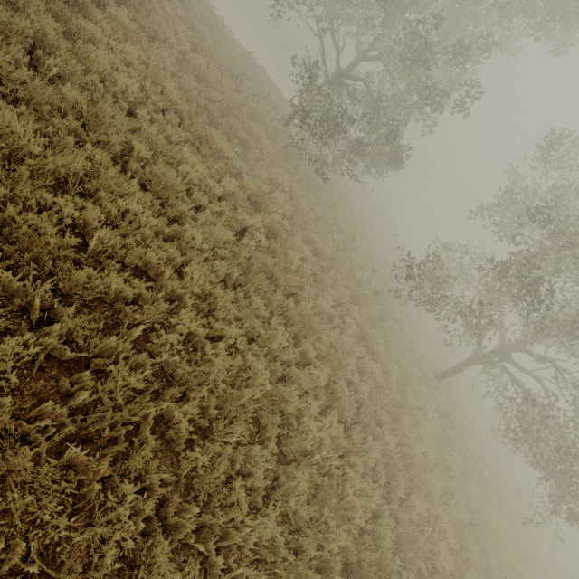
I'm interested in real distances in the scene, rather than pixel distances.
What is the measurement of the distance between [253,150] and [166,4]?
20.2 ft

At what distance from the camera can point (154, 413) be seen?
3240 mm

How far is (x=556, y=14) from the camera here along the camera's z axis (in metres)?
11.3

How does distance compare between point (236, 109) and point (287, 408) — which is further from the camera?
point (236, 109)

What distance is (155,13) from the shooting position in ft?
29.1

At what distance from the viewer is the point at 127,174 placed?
17.2 feet

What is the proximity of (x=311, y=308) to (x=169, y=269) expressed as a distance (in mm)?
4389

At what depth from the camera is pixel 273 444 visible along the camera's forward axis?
15.0 feet

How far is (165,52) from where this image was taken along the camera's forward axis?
7957 mm

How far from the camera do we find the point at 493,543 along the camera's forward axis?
961 cm

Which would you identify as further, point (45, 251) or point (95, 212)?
point (95, 212)

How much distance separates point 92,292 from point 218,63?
1299 cm

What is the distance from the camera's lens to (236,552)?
343 centimetres

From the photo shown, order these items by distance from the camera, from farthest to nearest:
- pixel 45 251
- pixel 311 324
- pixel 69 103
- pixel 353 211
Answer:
pixel 353 211, pixel 311 324, pixel 69 103, pixel 45 251

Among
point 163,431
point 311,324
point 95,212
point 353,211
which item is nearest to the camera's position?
point 163,431

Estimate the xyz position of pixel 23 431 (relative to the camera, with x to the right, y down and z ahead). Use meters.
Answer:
(-2.32, 1.24, 2.53)

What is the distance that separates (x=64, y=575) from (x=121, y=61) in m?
8.73

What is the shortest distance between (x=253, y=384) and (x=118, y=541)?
7.55 ft

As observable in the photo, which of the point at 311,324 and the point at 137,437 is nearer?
the point at 137,437

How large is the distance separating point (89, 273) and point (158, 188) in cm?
225

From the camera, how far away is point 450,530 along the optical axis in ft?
23.1

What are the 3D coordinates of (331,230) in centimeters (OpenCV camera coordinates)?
(191, -269, 1315)
